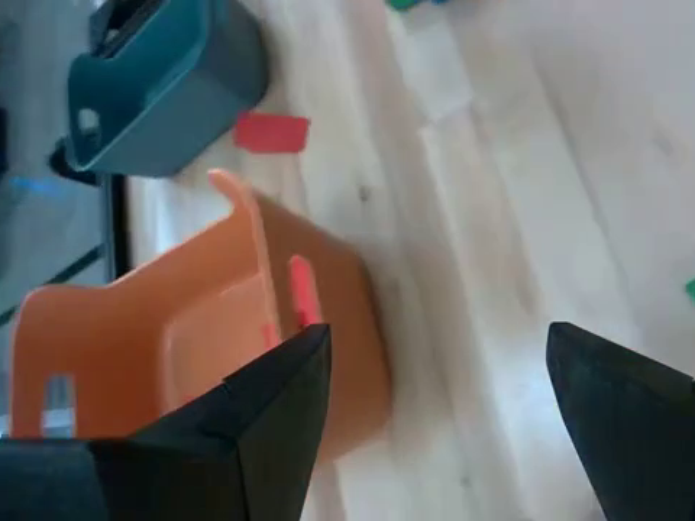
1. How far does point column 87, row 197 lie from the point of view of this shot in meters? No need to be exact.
2.45 m.
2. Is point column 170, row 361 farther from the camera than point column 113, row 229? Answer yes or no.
No.
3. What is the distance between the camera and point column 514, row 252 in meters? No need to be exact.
0.28 m.
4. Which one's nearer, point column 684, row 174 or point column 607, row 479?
Point column 607, row 479.
